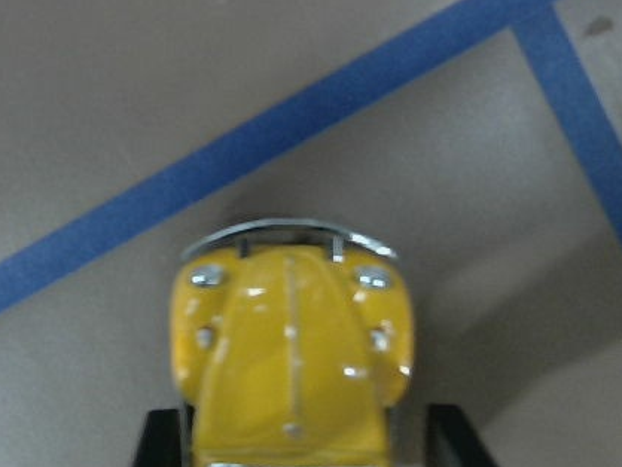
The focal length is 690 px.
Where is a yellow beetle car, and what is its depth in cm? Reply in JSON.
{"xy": [292, 314], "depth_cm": 13.9}
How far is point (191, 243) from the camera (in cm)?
16.2
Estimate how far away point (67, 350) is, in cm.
16.5
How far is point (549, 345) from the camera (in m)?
0.163
